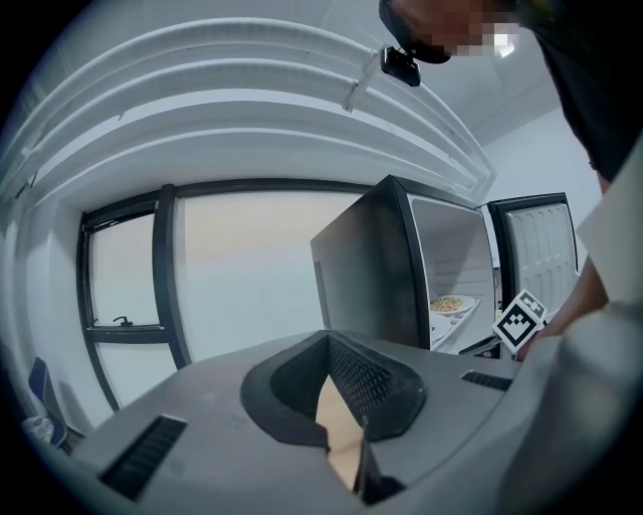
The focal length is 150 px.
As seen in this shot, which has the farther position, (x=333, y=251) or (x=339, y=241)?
(x=333, y=251)

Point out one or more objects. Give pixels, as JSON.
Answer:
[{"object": "fridge door", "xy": [539, 251]}]

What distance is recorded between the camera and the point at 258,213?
898mm

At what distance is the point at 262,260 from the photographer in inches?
34.03

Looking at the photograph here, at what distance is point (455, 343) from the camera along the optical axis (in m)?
0.37

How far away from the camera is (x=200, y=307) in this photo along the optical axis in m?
0.70

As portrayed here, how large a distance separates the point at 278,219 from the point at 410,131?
1.16m

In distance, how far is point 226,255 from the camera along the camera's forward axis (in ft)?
2.62

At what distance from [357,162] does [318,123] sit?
1.159 ft

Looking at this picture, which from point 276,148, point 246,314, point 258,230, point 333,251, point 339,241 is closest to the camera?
point 339,241

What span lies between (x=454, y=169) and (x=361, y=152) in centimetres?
142.8

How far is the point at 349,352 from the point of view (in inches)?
3.35

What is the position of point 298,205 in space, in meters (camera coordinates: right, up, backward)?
(-0.173, 0.352, -1.002)

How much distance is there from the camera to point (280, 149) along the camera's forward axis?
0.70 metres

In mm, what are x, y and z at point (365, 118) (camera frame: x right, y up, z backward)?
(265, 900, -762)

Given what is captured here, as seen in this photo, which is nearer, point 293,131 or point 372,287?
point 372,287

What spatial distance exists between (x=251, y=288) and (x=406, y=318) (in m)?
0.84

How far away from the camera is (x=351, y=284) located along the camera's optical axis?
270 millimetres
